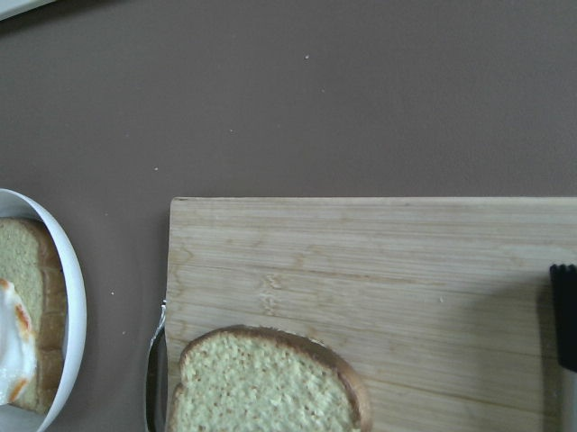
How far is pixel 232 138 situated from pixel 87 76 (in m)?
0.15

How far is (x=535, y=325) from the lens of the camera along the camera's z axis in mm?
180

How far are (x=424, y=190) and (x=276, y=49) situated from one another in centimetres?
12.4

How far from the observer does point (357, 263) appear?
21.4 centimetres

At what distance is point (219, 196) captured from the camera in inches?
10.42

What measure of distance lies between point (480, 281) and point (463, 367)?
0.134 ft

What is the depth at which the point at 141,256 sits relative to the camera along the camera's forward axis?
0.29 metres

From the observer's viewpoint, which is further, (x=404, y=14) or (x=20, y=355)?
(x=20, y=355)

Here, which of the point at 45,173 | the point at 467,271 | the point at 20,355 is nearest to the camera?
the point at 467,271

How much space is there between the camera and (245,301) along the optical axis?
0.24 metres

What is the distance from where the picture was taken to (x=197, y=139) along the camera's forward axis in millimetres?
275

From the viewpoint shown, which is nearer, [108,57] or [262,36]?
[262,36]

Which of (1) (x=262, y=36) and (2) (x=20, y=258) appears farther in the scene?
(2) (x=20, y=258)

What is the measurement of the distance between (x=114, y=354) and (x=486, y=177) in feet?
0.88

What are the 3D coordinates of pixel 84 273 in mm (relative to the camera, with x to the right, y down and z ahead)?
(-156, 44, 316)

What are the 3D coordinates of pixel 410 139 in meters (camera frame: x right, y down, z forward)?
(0.062, -0.038, 0.214)

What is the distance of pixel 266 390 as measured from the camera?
0.21 meters

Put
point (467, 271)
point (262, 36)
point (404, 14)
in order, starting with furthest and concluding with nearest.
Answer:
point (262, 36), point (404, 14), point (467, 271)

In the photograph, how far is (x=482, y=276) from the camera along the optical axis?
19.0cm

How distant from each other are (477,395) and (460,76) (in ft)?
0.49

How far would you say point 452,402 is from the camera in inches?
7.60

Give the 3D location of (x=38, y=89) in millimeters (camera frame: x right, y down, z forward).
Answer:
(-214, -107, 354)

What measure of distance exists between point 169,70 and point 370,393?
0.24 meters
